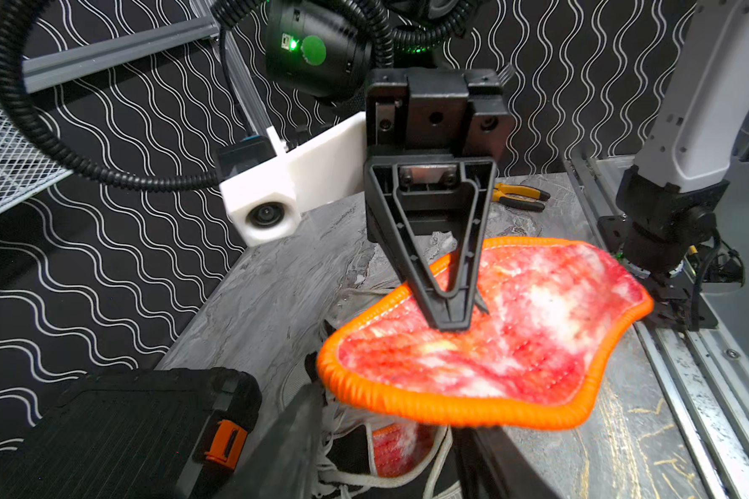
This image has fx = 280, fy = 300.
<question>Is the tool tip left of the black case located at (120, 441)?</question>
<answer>No</answer>
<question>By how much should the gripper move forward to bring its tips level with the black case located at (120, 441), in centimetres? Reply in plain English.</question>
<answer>The gripper's remaining advance to be level with the black case located at (120, 441) is 12.2 centimetres.</answer>
